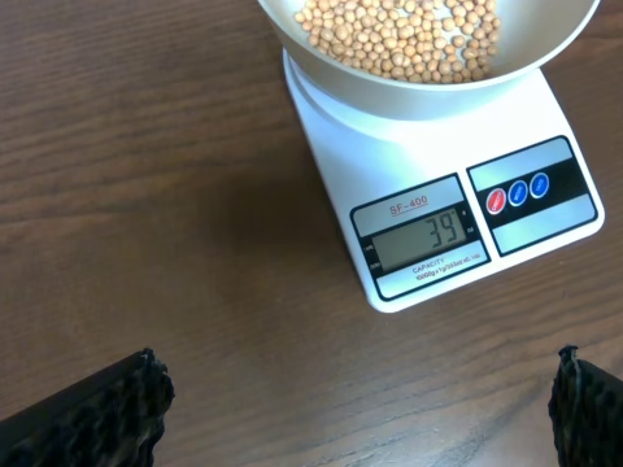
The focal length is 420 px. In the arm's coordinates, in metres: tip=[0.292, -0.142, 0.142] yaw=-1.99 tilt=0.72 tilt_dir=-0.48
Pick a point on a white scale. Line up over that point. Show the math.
White scale: at (462, 192)
Spot straight below the gripper: (347, 361)
Gap right in the image ≈ 0.065 m
Gap up in the image ≈ 0.096 m
Image right, in the arm's axes = (cos(yaw), sin(yaw)) = (cos(-1.99), sin(-1.99)) = (-0.407, -0.913)
Image up, in the arm's axes = (-sin(yaw), cos(yaw)) = (0.913, -0.407)
Move = gap right × image right + gap up × image up = 0.065 × (-0.407, -0.913) + 0.096 × (0.913, -0.407) = (0.061, -0.098) m
Target = tip + move = (0.292, -0.142) + (0.061, -0.098) = (0.353, -0.240) m
Length of the move = √(0.061² + (-0.098)²) = 0.115 m
Lined up to begin with (within 0.02 m)? 0.115 ≥ 0.02, so no
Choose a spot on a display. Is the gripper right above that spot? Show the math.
Display: at (431, 234)
Spot straight below the gripper: (347, 361)
Gap right in the image ≈ 0.046 m
Gap up in the image ≈ 0.071 m
Image right, in the arm's axes = (cos(yaw), sin(yaw)) = (cos(-1.99), sin(-1.99)) = (-0.407, -0.913)
Image up, in the arm's axes = (-sin(yaw), cos(yaw)) = (0.913, -0.407)
Move = gap right × image right + gap up × image up = 0.046 × (-0.407, -0.913) + 0.071 × (0.913, -0.407) = (0.046, -0.071) m
Target = tip + move = (0.292, -0.142) + (0.046, -0.071) = (0.338, -0.213) m
Length of the move = √(0.046² + (-0.071)²) = 0.085 m
Lined up (within 0.02 m)? 0.085 ≥ 0.02, so no
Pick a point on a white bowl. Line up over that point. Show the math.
White bowl: at (544, 23)
Spot straight below the gripper: (347, 361)
Gap right in the image ≈ 0.096 m
Gap up in the image ≈ 0.169 m
Image right, in the arm's axes = (cos(yaw), sin(yaw)) = (cos(-1.99), sin(-1.99)) = (-0.407, -0.913)
Image up, in the arm's axes = (-sin(yaw), cos(yaw)) = (0.913, -0.407)
Move = gap right × image right + gap up × image up = 0.096 × (-0.407, -0.913) + 0.169 × (0.913, -0.407) = (0.115, -0.156) m
Target = tip + move = (0.292, -0.142) + (0.115, -0.156) = (0.407, -0.298) m
Length of the move = √(0.115² + (-0.156)²) = 0.194 m
Lined up to begin with (within 0.02 m)? 0.194 ≥ 0.02, so no
